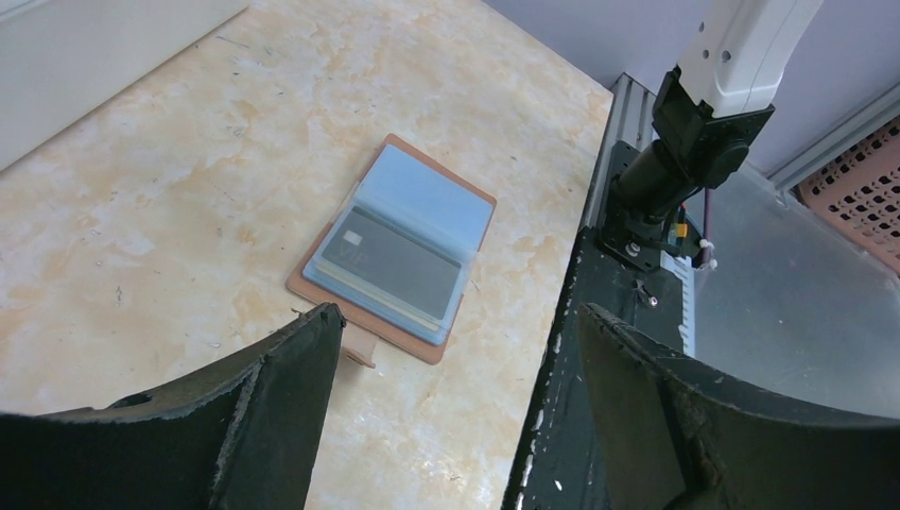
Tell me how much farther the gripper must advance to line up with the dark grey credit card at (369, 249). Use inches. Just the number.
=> 4.5
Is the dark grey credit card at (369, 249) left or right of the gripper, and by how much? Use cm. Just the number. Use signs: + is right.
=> -5.7
